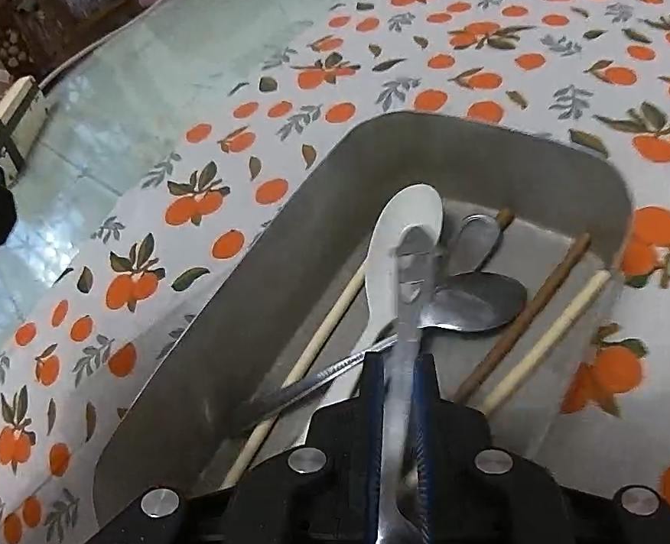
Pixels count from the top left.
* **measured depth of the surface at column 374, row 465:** 3 inches
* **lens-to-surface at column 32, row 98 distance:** 21 inches
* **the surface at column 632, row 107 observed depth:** 9 inches
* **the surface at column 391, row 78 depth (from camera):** 12 inches
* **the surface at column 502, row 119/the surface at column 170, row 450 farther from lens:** The surface at column 502, row 119
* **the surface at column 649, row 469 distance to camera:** 5 inches
